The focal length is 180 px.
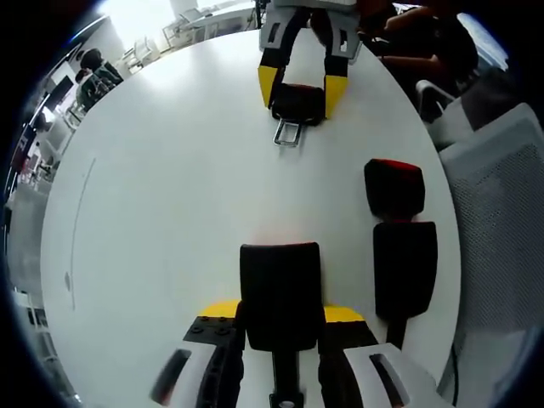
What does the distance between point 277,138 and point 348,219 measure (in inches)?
3.83

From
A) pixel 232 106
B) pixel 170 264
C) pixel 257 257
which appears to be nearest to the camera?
pixel 257 257

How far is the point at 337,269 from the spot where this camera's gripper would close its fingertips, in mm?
46

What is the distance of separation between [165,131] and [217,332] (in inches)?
9.16

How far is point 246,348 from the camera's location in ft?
0.376

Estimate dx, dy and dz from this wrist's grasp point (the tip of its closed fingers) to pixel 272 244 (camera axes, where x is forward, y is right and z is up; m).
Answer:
(0.021, -0.010, 0.037)

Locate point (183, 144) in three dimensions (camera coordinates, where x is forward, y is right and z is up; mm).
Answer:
(169, -109, 81)

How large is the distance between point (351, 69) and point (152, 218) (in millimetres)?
344

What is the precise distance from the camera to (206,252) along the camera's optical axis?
0.449 feet

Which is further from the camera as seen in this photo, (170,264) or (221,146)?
(221,146)

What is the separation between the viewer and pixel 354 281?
0.125 m

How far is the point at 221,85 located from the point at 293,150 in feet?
0.538

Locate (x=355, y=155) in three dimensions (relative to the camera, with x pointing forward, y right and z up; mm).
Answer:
(154, 72, 59)

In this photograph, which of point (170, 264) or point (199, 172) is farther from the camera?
point (199, 172)

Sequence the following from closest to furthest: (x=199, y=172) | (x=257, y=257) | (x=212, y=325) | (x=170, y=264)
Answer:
1. (x=212, y=325)
2. (x=257, y=257)
3. (x=170, y=264)
4. (x=199, y=172)

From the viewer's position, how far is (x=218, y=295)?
0.127 m

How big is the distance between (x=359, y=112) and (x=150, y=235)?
261mm

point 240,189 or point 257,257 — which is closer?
point 257,257

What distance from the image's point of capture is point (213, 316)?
7.8 centimetres

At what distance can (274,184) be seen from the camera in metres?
0.150

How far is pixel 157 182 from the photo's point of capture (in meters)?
0.158

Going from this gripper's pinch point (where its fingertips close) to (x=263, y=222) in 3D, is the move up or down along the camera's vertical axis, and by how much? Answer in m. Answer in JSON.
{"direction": "up", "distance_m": 0.054}

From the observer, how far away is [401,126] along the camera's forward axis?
0.164 meters

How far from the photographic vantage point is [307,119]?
5.95 inches

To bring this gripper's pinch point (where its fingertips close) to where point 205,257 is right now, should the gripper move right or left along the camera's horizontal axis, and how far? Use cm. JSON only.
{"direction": "left", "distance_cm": 6.5}

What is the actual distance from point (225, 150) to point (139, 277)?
157 mm

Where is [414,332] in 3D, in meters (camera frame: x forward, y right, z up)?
(0.107, 0.125, -0.109)
